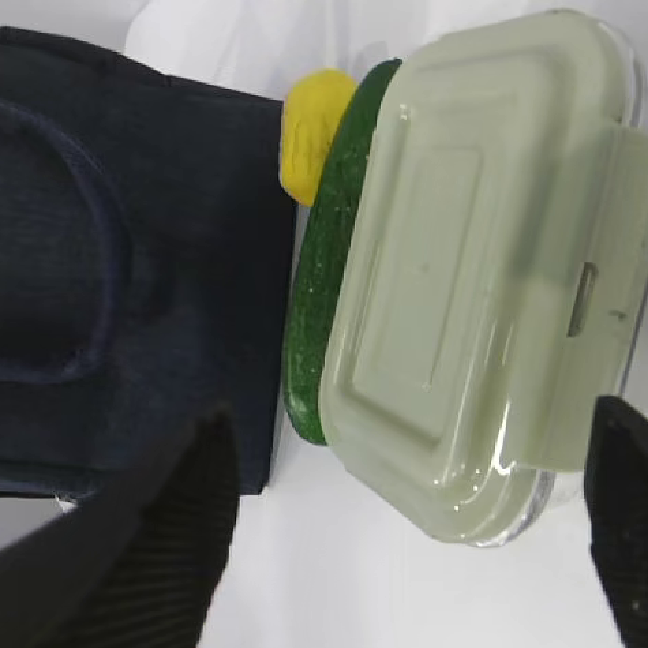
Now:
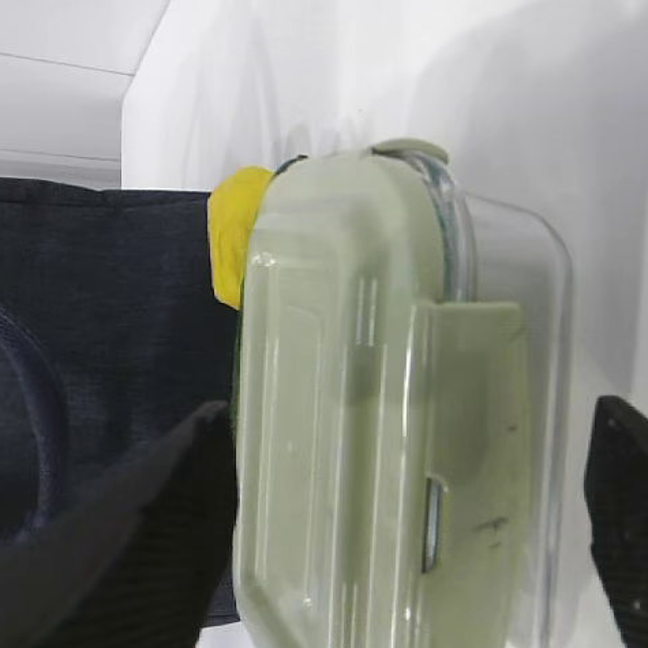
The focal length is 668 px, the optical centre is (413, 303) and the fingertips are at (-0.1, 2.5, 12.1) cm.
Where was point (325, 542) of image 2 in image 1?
[471, 322]
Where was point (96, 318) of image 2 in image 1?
[156, 187]
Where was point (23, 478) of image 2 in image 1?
[64, 321]
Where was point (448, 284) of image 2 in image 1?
[623, 113]
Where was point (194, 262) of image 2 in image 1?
[251, 156]
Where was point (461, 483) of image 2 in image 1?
[606, 275]
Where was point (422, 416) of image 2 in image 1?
[592, 212]
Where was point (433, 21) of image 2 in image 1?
out of view
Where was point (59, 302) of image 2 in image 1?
[125, 164]
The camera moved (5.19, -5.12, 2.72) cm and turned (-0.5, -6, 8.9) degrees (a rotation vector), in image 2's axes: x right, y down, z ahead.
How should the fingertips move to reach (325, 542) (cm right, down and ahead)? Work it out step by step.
In image 1: (471, 322)
Lens distortion: small
Without the rotation = (471, 322) rotated by (0.5, 6, -8.9) degrees = (544, 302)
Parallax in y = 302 - 542 = -240 px
Pixels from centre = 302 - 303 = -1 px
Depth = (focal length * move down - pixels from centre * move ahead) / parallax = (668 * (-5.12) - (-1) * 2.72) / (-240) = (-3420.16 - (-2.72)) / (-240) = -3417.44 / (-240) = 14.2 cm
Right of the camera = (x - centre x) * depth / focal length = (325 - 413) * 14.2 / 668 = -1.9 cm
Down from the camera = (y - centre y) * depth / focal length = (542 - 303) * 14.2 / 668 = 5.1 cm
Offset = (right, down, depth) - fingertips = (-1.9, 5.1, 14.2) - (-0.1, 2.5, 12.1) = (-1.8, 2.6, 2.1) cm
Would the fingertips close on that exact spot? no
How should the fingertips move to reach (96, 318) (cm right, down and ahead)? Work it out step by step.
In image 1: (156, 187)
Lens distortion: small
Without the rotation = (156, 187) rotated by (0.5, 6, -8.9) degrees = (218, 220)
Parallax in x = 218 - 96 = 122 px
Pixels from centre = 218 - 413 = -195 px
Depth = (focal length * move right - pixels from centre * move ahead) / parallax = (668 * 5.19 - (-195) * 2.72) / 122 = (3466.92 - (-530.4)) / 122 = 3997.32 / 122 = 32.8 cm
Right of the camera = (x - centre x) * depth / focal length = (96 - 413) * 32.8 / 668 = -15.6 cm
Down from the camera = (y - centre y) * depth / focal length = (318 - 303) * 32.8 / 668 = 0.7 cm
Offset = (right, down, depth) - fingertips = (-15.6, 0.7, 32.8) - (-0.1, 2.5, 12.1) = (-15.5, -1.8, 20.7) cm
Would the fingertips close on that exact spot? no
